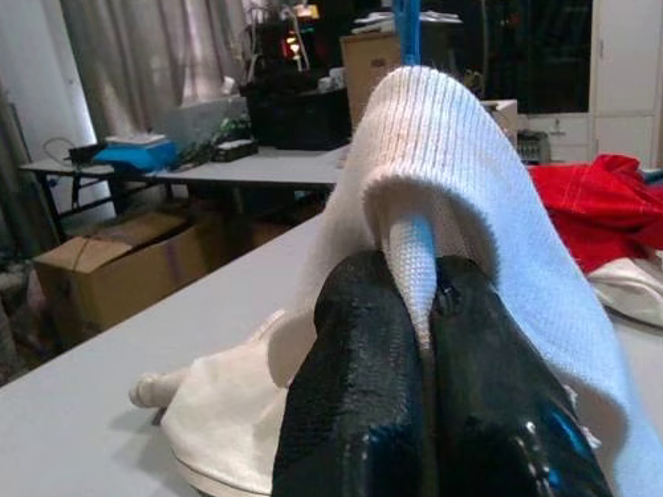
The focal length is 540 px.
The z-distance from the camera to the spot at pixel (631, 300) is 23 inches.
From where the picture was taken, the spot at pixel (131, 420) is about 21 inches away.
Looking at the spot at pixel (415, 290) and the spot at pixel (7, 476), what sits nearer the lens is the spot at pixel (415, 290).
Seen from the camera, the spot at pixel (592, 231) lies at a depth of 25 inches.
distance from the spot at pixel (592, 231) to the spot at pixel (631, 300) is roughly 4 inches
